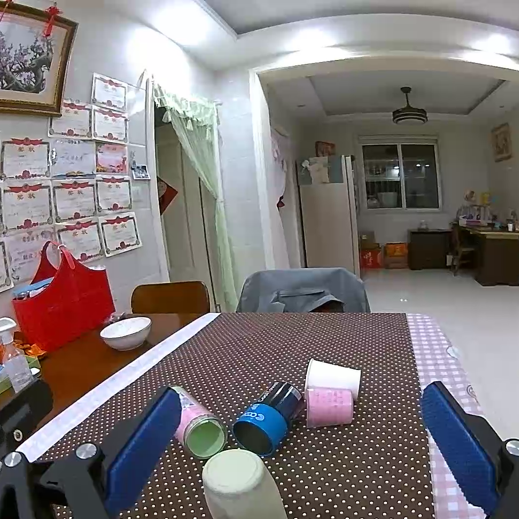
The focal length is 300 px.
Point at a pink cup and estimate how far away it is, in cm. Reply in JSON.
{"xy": [330, 406], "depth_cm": 40.8}
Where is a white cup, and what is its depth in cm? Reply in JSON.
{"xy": [244, 499], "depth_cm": 21.3}
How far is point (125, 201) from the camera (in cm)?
135.7
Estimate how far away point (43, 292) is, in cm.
73.6
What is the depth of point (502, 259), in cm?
325.1
